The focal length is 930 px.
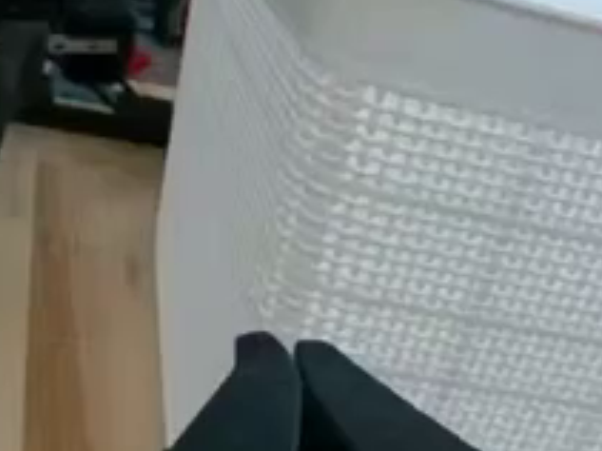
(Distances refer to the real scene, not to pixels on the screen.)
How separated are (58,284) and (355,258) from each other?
0.300 metres

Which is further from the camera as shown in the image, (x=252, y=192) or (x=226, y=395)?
(x=252, y=192)

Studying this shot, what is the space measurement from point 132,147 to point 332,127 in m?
0.502

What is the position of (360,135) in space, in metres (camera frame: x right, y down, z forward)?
(0.013, -0.019, 0.201)

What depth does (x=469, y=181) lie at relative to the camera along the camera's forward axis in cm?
20.9

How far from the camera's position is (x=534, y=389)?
9.35 inches

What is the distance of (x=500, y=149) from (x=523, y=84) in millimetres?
15

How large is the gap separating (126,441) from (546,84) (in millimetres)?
248

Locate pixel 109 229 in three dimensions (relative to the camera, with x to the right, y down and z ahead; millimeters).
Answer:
(-115, 3, 550)

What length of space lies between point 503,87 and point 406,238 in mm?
40

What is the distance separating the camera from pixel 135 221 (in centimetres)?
56.7

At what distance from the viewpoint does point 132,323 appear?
458mm

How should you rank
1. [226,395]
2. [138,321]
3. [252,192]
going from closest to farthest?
[226,395], [252,192], [138,321]

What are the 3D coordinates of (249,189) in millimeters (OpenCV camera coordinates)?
(-15, -10, 256)

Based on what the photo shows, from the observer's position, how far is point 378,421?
0.271 ft

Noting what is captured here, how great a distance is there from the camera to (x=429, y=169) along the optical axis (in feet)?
0.676

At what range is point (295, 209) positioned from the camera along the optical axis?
0.701ft

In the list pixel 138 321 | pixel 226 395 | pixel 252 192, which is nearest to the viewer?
pixel 226 395

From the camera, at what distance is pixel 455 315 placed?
224mm

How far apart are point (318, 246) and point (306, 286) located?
11mm

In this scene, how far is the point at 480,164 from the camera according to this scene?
20.7 centimetres

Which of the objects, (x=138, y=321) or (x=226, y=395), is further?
(x=138, y=321)
